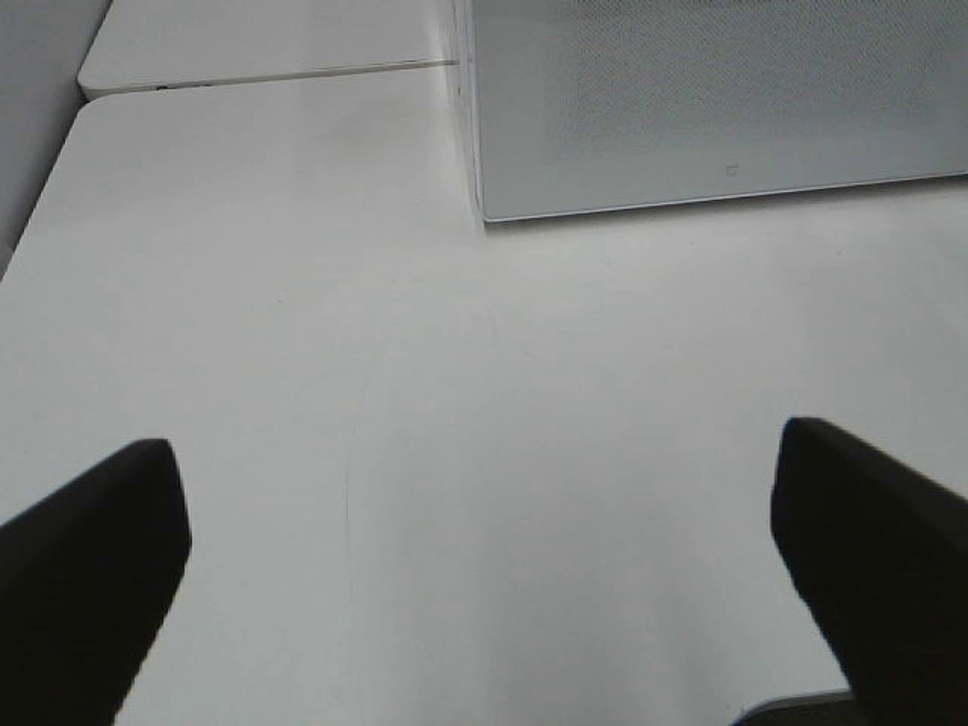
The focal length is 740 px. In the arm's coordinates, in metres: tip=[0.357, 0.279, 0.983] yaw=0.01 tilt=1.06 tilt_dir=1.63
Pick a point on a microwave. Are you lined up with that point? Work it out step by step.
Microwave: at (602, 105)
Going straight down, the gripper lands: below the picture
Gap right in the picture ≈ 0.066 m
Gap up in the picture ≈ 0.352 m
Picture right, in the arm's axes = (cos(yaw), sin(yaw)) = (cos(0.01), sin(0.01)) = (1.000, 0.010)
Picture up, in the arm's axes = (-sin(yaw), cos(yaw)) = (-0.010, 1.000)
Move = gap right · picture right + gap up · picture up = 0.066 · (1.000, 0.010) + 0.352 · (-0.010, 1.000) = (0.062, 0.353) m
New position = tip + move = (0.357, 0.279) + (0.062, 0.353) = (0.419, 0.632) m
Distance to move = √(0.062² + 0.353²) = 0.358 m
Lined up (within 0.02 m)? 0.358 ≥ 0.02, so no
